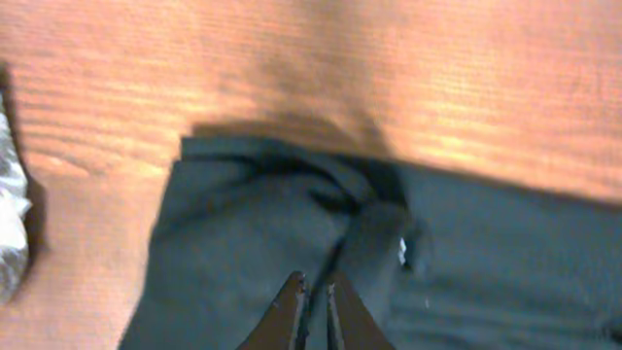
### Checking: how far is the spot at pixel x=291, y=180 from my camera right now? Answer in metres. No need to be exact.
0.23

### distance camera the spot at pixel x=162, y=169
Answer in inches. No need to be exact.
9

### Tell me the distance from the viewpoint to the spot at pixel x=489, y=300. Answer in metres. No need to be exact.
0.24

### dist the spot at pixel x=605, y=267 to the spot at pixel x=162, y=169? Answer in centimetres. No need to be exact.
37

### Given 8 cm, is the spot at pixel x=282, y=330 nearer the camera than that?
Yes

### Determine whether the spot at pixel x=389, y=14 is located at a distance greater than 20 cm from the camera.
Yes

